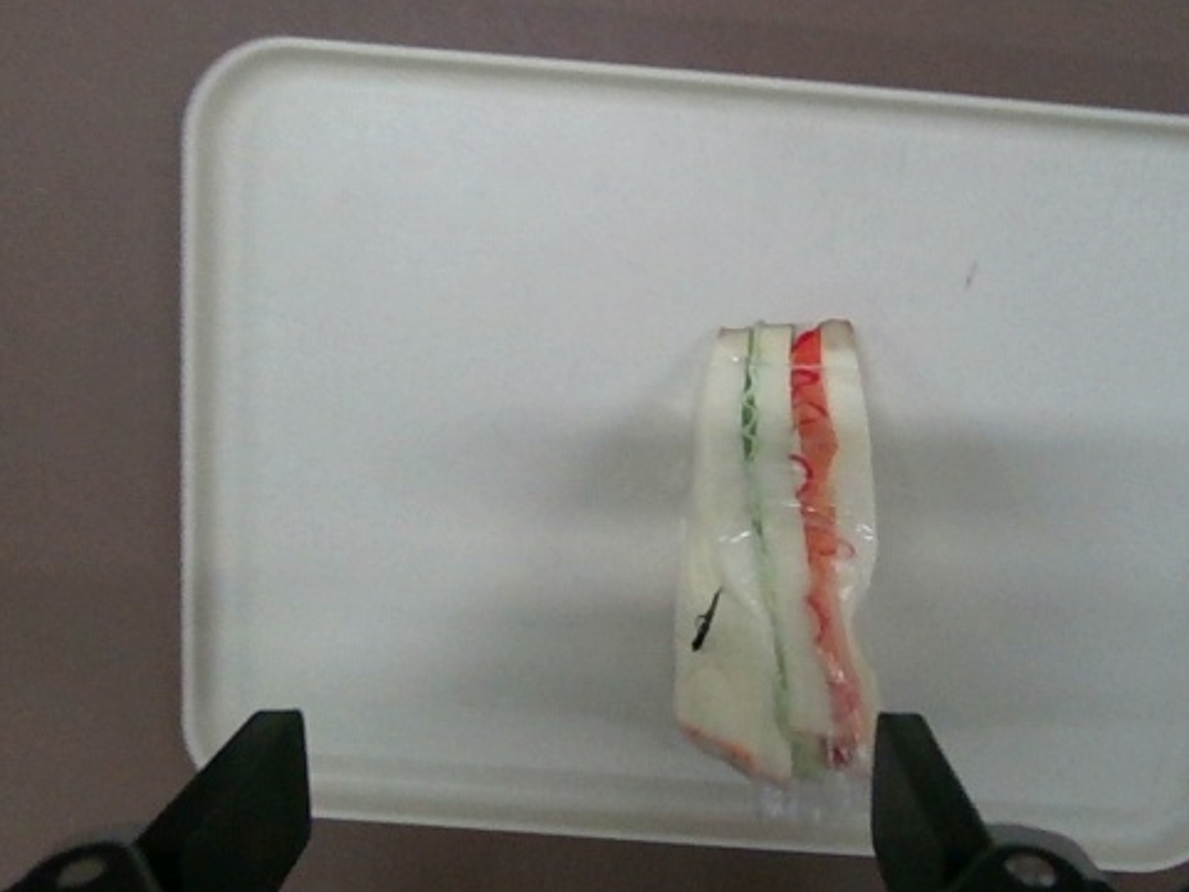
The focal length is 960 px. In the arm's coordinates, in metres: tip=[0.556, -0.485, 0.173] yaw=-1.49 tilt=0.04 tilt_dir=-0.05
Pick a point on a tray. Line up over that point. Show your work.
Tray: at (468, 268)
Going straight down, the gripper lands at: (629, 505)
Offset right in the picture ≈ -0.052 m
Offset up in the picture ≈ 0.081 m
Picture right, in the arm's axes = (cos(yaw), sin(yaw)) = (cos(-1.49), sin(-1.49)) = (0.081, -0.997)
Picture up, in the arm's axes = (-sin(yaw), cos(yaw)) = (0.997, 0.081)
Move = offset right × picture right + offset up × picture up = -0.052 × (0.081, -0.997) + 0.081 × (0.997, 0.081) = (0.077, 0.058) m
New position = tip + move = (0.556, -0.485) + (0.077, 0.058) = (0.633, -0.427) m
Length of the move = √(0.077² + 0.058²) = 0.096 m
Lined up before moving (within 0.02 m)? 0.096 ≥ 0.02, so no
